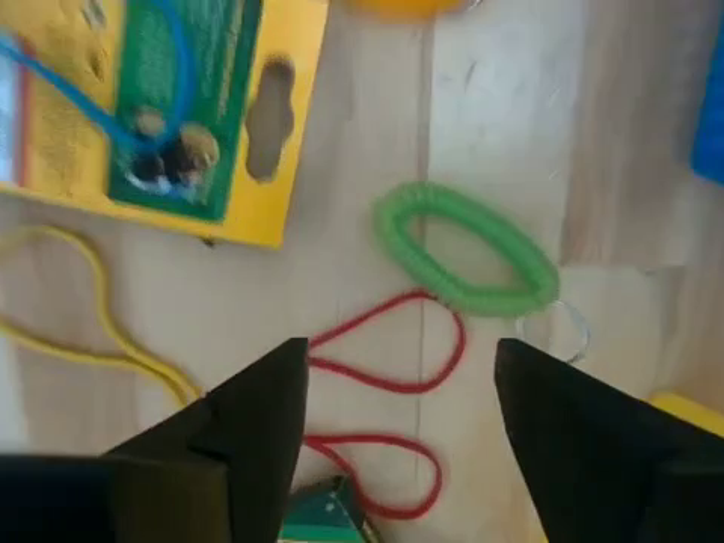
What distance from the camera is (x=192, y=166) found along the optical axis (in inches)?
5.21

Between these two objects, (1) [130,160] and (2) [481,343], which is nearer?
(1) [130,160]

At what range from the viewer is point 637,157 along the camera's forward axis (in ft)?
0.49

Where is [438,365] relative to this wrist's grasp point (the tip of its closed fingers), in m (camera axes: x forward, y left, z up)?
(0.056, -0.016, -0.013)

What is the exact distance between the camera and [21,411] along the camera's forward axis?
16.1 centimetres

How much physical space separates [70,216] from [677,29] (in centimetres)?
18.8

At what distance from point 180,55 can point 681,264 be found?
0.17 meters

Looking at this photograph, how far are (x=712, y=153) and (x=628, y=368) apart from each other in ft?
0.24

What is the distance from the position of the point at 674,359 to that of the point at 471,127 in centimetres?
10.8

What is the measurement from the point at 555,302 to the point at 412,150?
0.07 metres

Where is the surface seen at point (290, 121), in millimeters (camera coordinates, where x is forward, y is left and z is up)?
(132, 19, 41)

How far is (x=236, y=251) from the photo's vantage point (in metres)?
0.15

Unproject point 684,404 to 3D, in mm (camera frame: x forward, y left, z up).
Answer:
(169, -112, -46)

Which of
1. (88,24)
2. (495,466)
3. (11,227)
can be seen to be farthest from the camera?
(495,466)

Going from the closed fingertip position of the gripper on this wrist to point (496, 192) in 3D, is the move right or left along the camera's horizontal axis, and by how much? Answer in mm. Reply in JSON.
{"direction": "right", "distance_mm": 32}

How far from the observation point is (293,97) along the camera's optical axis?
0.427 ft

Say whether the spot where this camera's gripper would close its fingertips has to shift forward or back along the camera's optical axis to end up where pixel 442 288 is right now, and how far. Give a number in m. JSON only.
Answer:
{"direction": "forward", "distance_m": 0.048}

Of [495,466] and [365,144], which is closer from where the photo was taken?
[365,144]

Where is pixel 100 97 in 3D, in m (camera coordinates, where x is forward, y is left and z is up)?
(0.126, 0.068, 0.046)

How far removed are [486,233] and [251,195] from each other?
0.239ft

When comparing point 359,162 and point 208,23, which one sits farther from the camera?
point 359,162

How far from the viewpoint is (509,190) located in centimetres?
15.1

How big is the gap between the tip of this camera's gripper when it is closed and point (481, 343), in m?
0.06

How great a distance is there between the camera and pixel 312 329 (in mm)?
160

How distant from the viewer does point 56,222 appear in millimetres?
146

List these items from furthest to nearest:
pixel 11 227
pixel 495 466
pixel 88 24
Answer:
pixel 495 466, pixel 11 227, pixel 88 24

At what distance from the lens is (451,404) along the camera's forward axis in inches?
6.66
